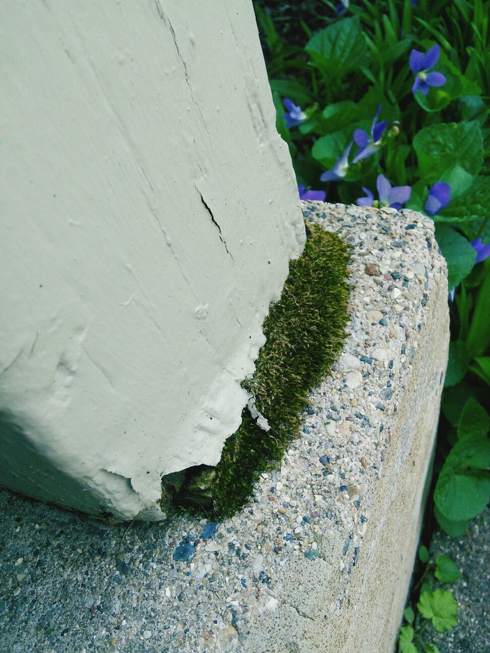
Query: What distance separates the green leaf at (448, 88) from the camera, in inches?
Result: Approximately 15.0 inches.
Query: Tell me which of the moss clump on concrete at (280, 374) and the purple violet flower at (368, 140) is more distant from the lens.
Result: My answer is the purple violet flower.
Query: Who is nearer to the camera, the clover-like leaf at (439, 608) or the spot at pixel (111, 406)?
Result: The spot at pixel (111, 406) is in front.
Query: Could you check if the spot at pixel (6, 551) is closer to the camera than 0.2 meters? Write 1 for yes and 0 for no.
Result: 0
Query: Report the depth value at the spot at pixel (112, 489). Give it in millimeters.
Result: Looks like 219 millimeters.
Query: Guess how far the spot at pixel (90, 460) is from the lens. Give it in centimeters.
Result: Roughly 21.0 centimeters.
